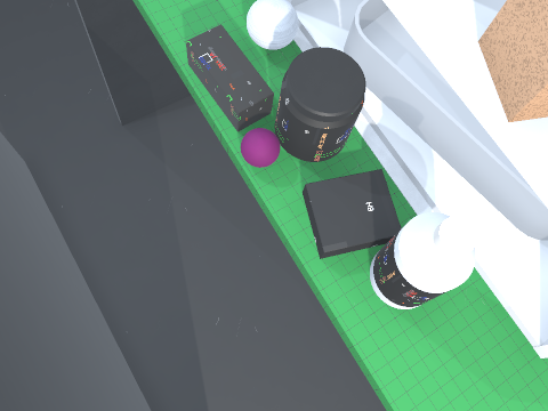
What distance separates the ball near (260, 147) from the camera? Measure in cm. -> Its depth is about 54.0 cm.
Give me the depth of point (389, 22). Measure in cm. -> Close to 62.9 cm.
Verify: point (134, 363) has smaller depth from the camera than point (323, 69). -> No.
Which has more distance from the camera: point (502, 241) or point (436, 10)? -> Point (502, 241), I'd say.
